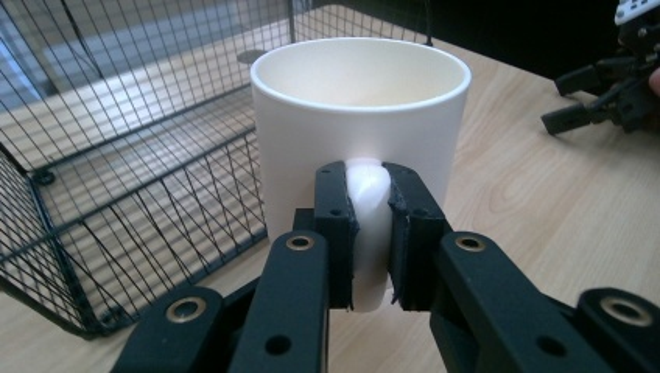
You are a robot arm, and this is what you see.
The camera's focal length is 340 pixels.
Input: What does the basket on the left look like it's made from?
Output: It looks like it's made of thin black metal wire.
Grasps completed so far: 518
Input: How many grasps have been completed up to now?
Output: So far, 518 grasps have been completed.
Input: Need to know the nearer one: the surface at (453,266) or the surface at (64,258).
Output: The surface at (453,266).
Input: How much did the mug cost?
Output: I can't tell from the photo.
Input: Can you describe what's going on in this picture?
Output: A black two-fingered gripper is holding a white mug by its handle. Behind it, a black wire basket stands on a light wood-look surface. Part of another black mechanical device shows at the right edge.
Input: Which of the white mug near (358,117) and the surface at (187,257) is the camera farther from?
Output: The surface at (187,257).
